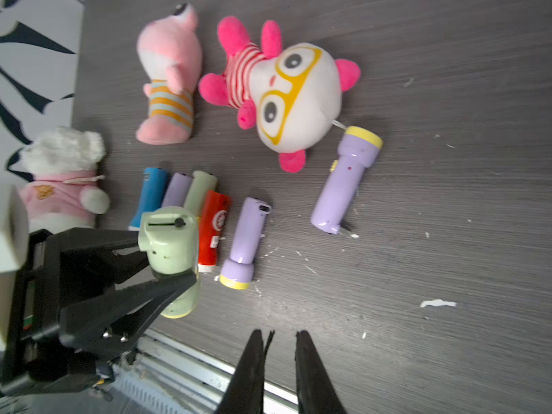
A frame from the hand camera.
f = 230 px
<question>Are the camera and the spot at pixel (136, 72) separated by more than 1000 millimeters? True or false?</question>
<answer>False.</answer>
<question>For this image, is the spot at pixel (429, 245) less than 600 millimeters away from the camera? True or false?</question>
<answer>True.</answer>
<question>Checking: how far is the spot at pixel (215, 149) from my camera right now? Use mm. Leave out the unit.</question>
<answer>408</answer>
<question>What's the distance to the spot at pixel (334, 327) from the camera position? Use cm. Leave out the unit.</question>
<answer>29.9</answer>
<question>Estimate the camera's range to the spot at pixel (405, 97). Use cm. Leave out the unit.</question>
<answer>28.0</answer>
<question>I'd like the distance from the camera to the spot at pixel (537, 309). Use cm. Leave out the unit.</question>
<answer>21.4</answer>
